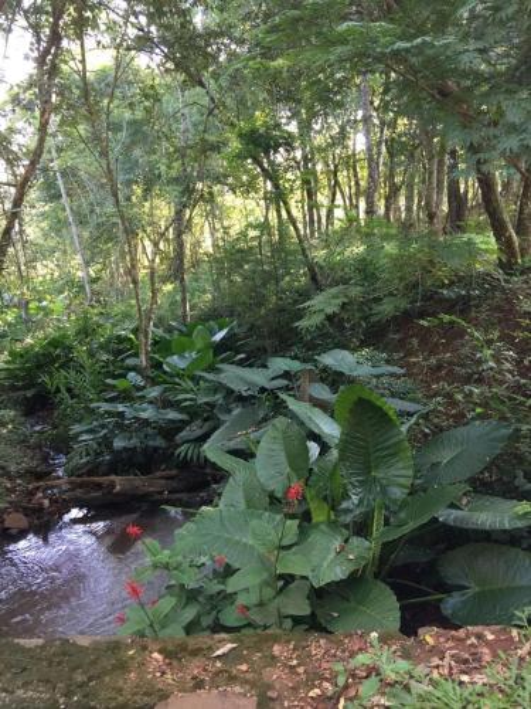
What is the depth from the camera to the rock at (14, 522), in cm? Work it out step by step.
Opposite edges: (3, 522), (28, 522)
Real size across the line of sight ≈ 21.3 cm
Size in the image = 28 - 3 = 25 px
Focal length ≈ 540 px
Distance from the camera = focal length * real size / size in the image = 540 * 21.3 / 25 = 460.1 cm
